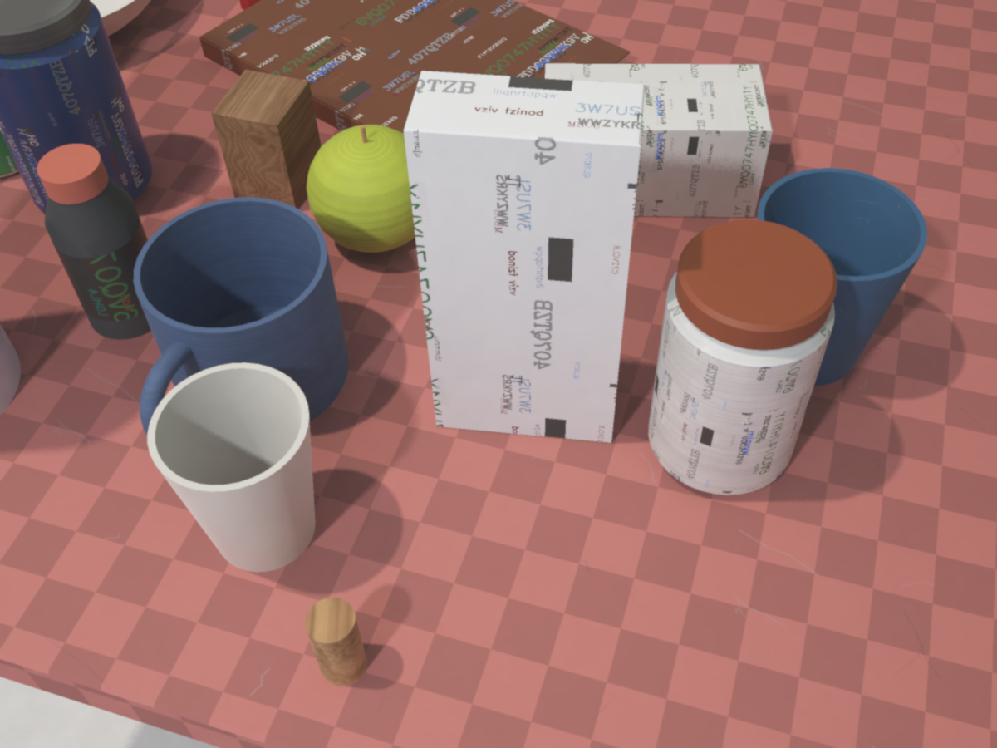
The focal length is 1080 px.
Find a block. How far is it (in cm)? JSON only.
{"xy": [267, 136], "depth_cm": 61.4}
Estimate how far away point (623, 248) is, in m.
0.438
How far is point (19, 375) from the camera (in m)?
0.577
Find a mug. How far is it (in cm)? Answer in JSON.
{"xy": [239, 286], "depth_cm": 58.5}
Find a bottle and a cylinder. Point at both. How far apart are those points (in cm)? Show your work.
Bottle: pixel (95, 238), depth ≈ 53.7 cm
Cylinder: pixel (336, 641), depth ≈ 43.2 cm
Offset across the image ≈ 22.0 cm
Depth offset = 53.7 − 43.2 = 10.5 cm
Straight-line distance = √(offset across the image² + depth offset²) = √(22.0² + 10.5²) = 24.4 cm
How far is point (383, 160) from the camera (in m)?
0.585
